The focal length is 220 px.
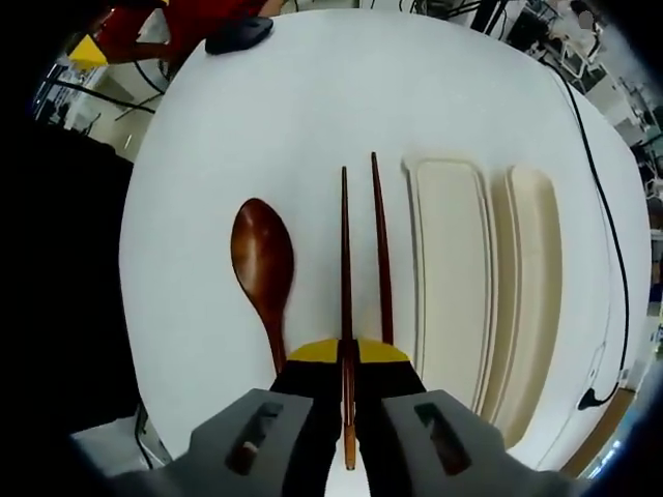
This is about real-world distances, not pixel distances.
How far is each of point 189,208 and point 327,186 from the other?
108 mm

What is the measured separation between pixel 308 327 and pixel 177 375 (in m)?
0.137

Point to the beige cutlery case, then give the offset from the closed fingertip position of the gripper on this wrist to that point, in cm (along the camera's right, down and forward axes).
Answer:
[453,280], offset (5.6, -3.2, -0.7)

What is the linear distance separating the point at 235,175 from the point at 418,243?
12.9cm

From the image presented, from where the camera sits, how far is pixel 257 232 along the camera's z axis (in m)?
0.116

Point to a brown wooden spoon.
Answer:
(264, 270)

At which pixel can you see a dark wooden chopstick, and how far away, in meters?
(345, 259), 0.127 meters

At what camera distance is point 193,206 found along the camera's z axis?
0.135 metres

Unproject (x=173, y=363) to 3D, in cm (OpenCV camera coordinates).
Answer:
(-14.4, 10.4, 12.2)

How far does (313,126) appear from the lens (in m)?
0.138

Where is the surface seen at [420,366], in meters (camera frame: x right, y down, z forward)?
(0.048, 0.078, 0.116)

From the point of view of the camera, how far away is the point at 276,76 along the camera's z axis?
0.147 metres

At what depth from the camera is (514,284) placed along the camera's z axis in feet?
0.352

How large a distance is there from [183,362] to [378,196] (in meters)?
0.196

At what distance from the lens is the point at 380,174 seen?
5.19 inches

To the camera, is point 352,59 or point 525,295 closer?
point 525,295

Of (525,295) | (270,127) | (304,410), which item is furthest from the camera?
(270,127)

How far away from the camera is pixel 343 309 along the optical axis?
0.401 ft

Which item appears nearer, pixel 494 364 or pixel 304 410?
pixel 304 410

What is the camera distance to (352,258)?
0.127 meters
